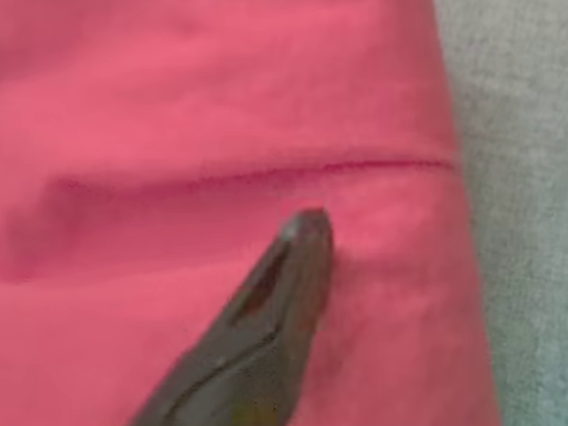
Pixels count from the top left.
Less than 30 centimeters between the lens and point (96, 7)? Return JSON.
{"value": true}

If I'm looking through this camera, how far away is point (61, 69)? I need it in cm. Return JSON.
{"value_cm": 15.9}

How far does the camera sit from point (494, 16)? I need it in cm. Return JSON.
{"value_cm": 17.6}

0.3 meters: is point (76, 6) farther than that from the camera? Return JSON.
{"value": false}

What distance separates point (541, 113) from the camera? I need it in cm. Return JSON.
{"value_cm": 15.8}

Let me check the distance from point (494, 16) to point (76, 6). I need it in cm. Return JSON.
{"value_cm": 9.9}

